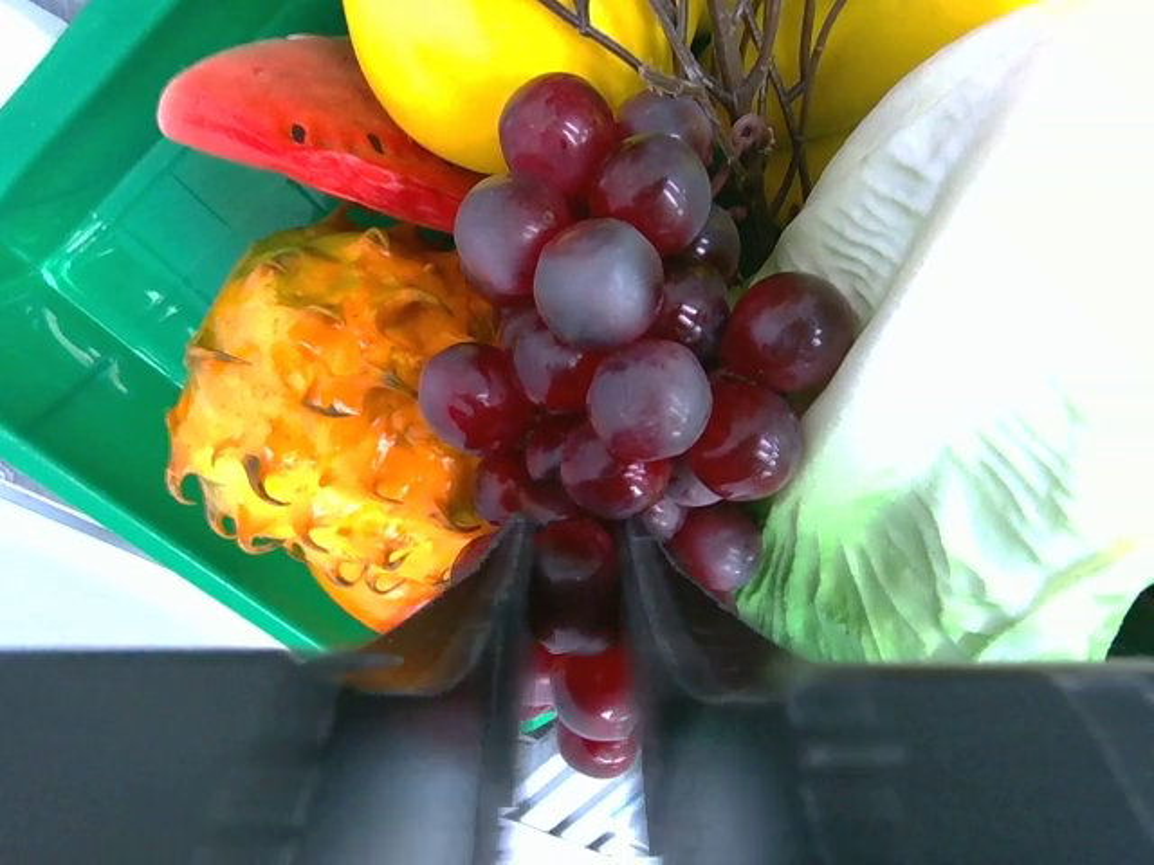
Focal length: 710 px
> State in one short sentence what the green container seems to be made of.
It seems to be made of plastic.
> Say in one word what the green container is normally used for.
Storage
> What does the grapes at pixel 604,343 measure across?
1.9 cm
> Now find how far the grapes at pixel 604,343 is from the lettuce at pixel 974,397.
5.5 cm
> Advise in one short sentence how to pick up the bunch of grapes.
Grip it gently by the brown stems so the grapes aren't squashed.
